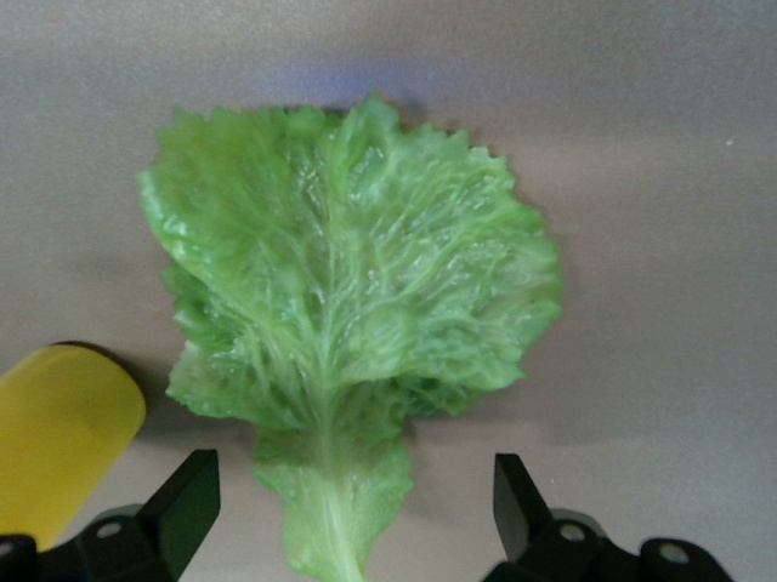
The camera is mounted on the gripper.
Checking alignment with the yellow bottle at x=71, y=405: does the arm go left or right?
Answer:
left
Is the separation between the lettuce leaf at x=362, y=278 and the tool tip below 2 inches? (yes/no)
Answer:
no
